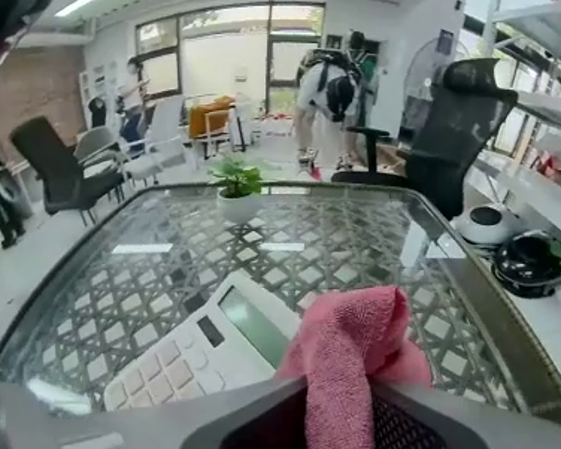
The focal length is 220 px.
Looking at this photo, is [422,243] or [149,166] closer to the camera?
[422,243]

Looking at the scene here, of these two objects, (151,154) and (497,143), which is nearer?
(151,154)

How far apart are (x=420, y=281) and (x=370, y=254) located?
75 mm

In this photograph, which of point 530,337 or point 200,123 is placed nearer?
point 530,337

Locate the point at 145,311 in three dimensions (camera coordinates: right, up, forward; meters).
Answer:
(-0.154, -0.088, 0.230)

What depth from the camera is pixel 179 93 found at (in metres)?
4.24

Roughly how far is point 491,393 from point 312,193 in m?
0.41

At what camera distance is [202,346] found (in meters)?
0.14

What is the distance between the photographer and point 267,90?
414.7 centimetres

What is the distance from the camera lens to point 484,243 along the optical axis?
0.81m

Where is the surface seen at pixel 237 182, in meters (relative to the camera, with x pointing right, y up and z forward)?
(-0.060, 0.058, 0.325)

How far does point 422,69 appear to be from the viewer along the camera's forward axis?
312.5cm

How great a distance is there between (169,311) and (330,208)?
29.0 cm

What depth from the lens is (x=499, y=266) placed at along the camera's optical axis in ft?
2.23

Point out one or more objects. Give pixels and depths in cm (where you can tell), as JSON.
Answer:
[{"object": "cloth", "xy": [345, 402]}, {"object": "plant", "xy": [234, 182], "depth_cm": 32.7}, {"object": "calculator", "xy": [194, 348], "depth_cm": 14.2}]

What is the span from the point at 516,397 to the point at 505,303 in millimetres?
112

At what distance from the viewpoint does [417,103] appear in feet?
10.94

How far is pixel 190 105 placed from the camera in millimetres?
3911
